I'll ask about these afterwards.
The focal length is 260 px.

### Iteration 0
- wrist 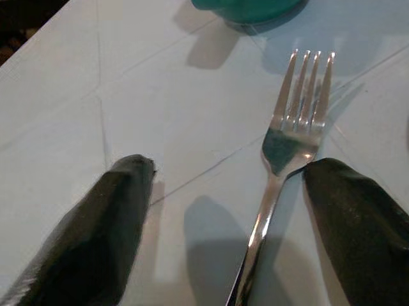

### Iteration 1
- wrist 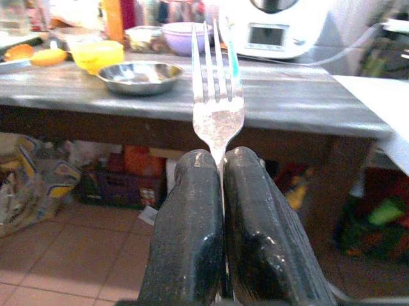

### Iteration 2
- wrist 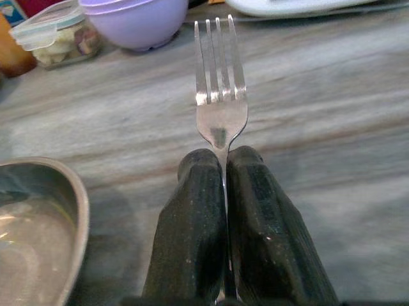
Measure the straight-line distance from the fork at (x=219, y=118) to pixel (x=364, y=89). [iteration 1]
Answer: 57.7 centimetres
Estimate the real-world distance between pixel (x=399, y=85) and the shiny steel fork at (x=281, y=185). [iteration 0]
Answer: 7.0 centimetres
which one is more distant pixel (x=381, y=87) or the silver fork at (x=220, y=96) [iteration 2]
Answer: pixel (x=381, y=87)
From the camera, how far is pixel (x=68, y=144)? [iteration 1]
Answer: 108.8 centimetres
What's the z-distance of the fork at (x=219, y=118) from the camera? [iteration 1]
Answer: 11.5 centimetres
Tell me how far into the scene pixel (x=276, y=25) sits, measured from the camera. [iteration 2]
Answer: 30.7 centimetres
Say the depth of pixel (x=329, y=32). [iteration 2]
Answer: 26.4 centimetres
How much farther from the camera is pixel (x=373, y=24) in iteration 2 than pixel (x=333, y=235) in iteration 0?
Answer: 17.4 centimetres
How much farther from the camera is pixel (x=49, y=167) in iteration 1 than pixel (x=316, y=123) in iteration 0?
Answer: 90.4 centimetres
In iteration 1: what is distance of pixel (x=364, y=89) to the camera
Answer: 56.7 centimetres
